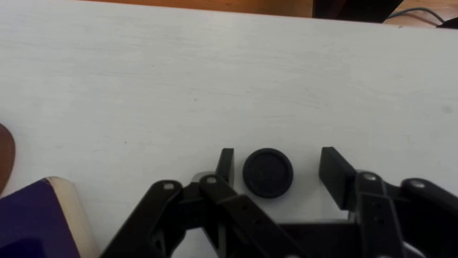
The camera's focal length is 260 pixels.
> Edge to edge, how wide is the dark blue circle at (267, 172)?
About 3.1 centimeters across.
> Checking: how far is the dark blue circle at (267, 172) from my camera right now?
Estimated at 16.3 centimeters.
